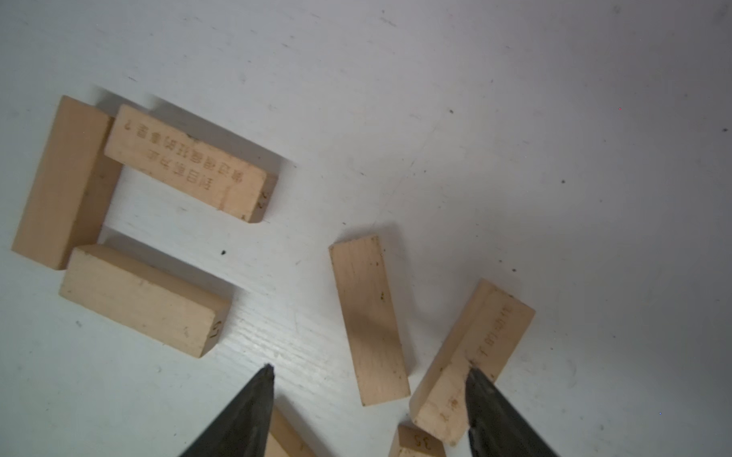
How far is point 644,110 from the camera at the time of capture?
134mm

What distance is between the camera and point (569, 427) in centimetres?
14.2

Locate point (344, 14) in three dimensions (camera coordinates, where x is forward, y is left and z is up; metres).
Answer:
(0.133, 0.011, 0.098)

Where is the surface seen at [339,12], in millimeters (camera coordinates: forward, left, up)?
(133, 13, 98)

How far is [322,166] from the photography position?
0.14m

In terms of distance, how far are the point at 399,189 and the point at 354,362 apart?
83mm

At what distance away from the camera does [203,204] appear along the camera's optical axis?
5.41 inches

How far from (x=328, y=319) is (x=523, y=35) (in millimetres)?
164

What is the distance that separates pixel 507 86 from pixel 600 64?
0.04 metres

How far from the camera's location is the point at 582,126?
0.442 feet

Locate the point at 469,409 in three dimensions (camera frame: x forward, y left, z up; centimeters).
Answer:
(8.9, -3.4, -5.6)

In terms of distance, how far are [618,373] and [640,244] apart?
0.06m

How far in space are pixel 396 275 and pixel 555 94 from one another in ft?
0.38

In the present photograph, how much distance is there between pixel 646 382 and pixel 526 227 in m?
0.10

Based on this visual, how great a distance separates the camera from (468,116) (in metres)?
0.14

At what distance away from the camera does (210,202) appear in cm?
12.4

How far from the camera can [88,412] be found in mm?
143

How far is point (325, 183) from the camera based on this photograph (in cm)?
13.6
